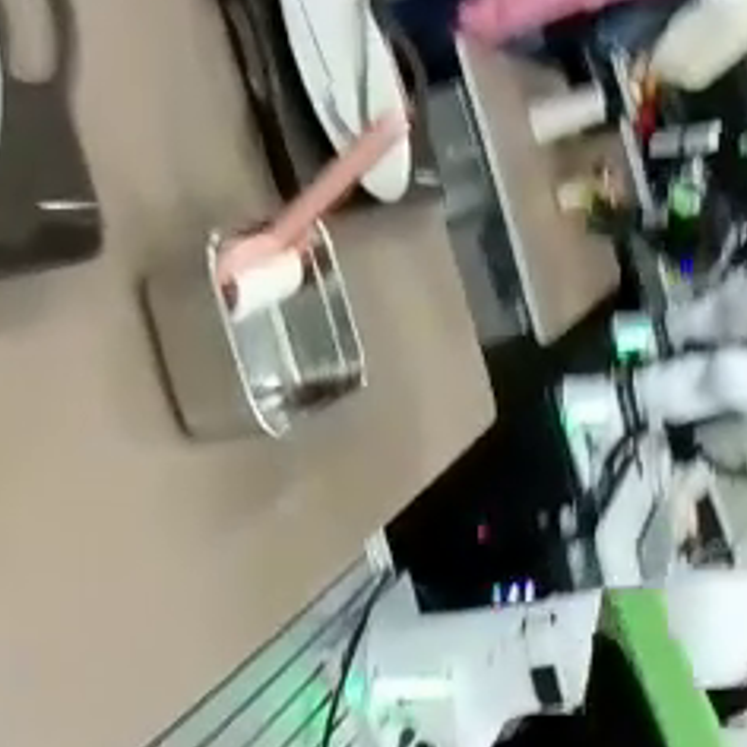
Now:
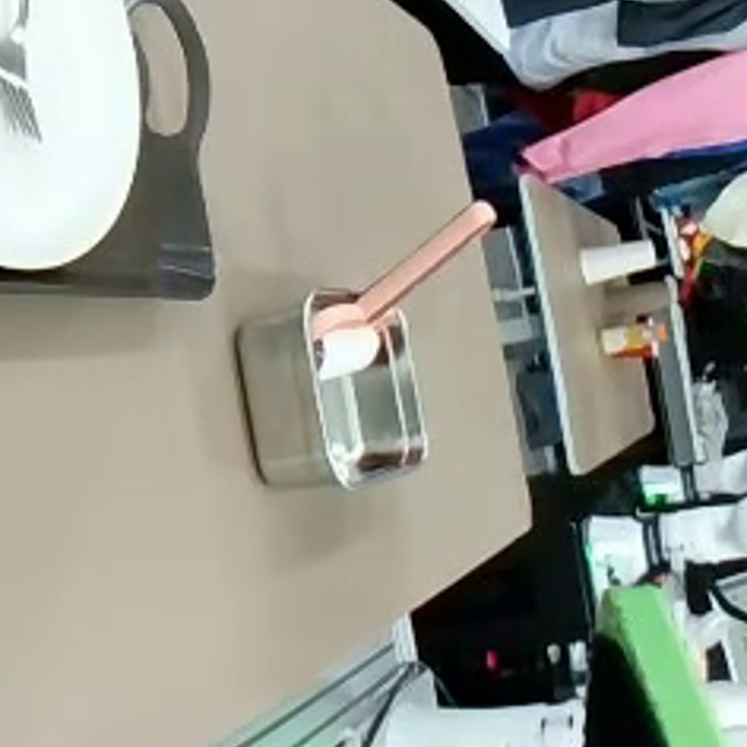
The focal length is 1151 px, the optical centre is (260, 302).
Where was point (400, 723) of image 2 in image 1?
[379, 636]
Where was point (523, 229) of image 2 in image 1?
[466, 93]
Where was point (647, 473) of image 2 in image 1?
[618, 324]
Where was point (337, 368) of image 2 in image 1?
[256, 303]
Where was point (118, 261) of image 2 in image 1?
out of view
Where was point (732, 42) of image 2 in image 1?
out of view
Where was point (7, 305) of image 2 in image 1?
out of view
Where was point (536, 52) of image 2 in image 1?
out of view
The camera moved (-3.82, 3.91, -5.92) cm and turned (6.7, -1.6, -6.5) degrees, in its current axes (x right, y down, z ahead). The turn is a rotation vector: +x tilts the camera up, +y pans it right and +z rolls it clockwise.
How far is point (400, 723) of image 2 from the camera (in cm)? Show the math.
In image 1: (379, 636)
Lens distortion: too large to triangulate
Depth by eye ≈ 114.0 cm
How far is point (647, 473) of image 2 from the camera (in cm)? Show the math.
In image 1: (618, 324)
Lens distortion: too large to triangulate
Depth by eye ≈ 276.5 cm
